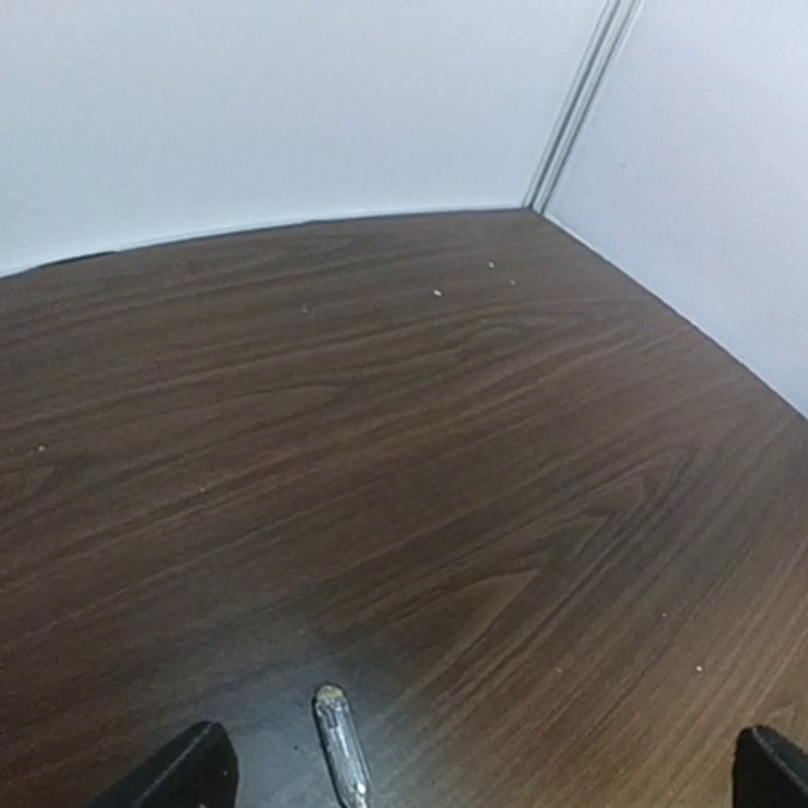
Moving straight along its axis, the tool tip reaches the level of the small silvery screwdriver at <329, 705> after 120 millimetres.
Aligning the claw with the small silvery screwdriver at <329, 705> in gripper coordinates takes 68 millimetres left and 122 millimetres down.
